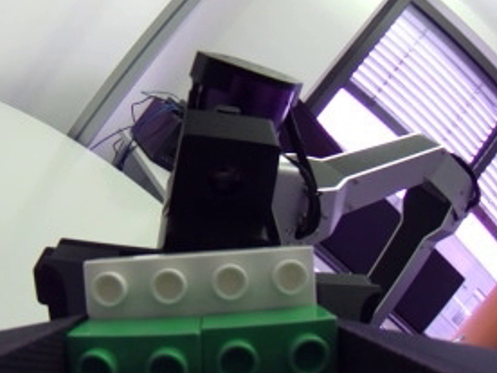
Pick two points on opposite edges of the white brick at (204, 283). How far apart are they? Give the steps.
Actual size ≈ 6.5 cm
Edges: (84, 291), (313, 276)
Apparent size = √((313 - 84)² + (291 - 276)²) = 229 px
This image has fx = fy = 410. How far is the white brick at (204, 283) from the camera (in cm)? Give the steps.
Distance from the camera = focal length × actual size / apparent size = 410 × 6.5 / 229 = 11.6 cm
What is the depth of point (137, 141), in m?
1.576
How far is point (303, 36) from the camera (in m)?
2.162
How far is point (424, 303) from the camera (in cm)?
176.9
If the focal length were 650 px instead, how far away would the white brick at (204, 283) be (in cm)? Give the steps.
Distance from the camera = focal length × actual size / apparent size = 650 × 6.5 / 229 = 18.4 cm
